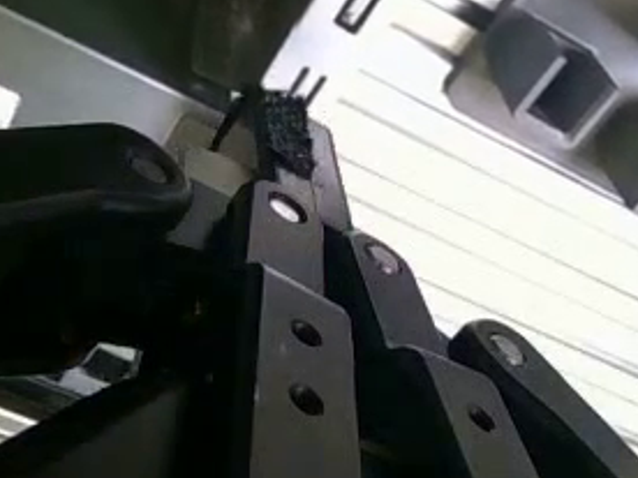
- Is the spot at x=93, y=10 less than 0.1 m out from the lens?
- No
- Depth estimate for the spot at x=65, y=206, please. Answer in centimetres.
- ~9.4 cm
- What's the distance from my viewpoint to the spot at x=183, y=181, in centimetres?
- ~11.3 cm
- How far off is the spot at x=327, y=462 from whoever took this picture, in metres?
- ~0.077 m
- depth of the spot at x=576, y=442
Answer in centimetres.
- ~10.6 cm
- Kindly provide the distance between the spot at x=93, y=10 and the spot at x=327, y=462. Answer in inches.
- ~6.6 in
